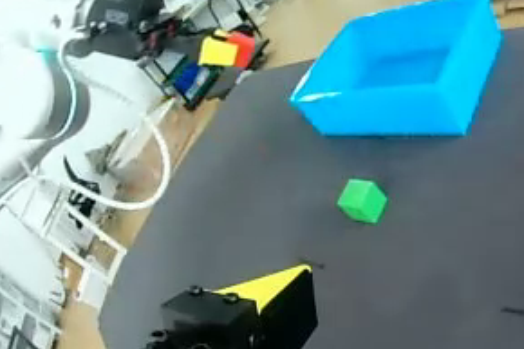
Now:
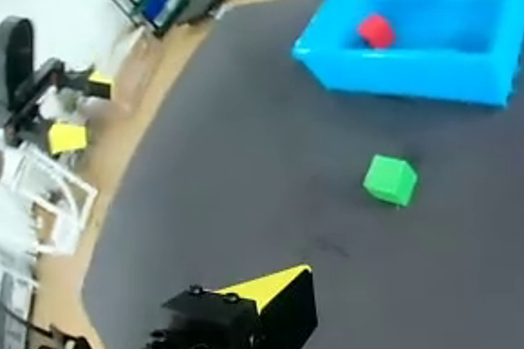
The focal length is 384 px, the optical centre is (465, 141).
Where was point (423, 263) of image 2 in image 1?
[386, 272]
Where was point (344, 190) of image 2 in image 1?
[325, 215]
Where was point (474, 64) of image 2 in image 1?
[429, 94]
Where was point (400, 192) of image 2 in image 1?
[367, 209]
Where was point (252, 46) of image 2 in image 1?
[264, 103]
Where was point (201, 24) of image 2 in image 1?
[227, 95]
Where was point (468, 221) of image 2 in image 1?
[427, 233]
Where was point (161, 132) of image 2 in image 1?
[182, 179]
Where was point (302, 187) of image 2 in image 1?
[294, 215]
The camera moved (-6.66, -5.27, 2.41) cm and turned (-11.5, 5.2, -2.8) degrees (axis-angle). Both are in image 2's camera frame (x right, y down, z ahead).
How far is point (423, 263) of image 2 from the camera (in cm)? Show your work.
In image 1: (386, 272)
Lens distortion: too large to triangulate
Depth ≈ 29.5 cm
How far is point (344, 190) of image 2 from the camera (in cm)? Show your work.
In image 1: (325, 215)
Lens distortion: too large to triangulate
Depth ≈ 35.1 cm
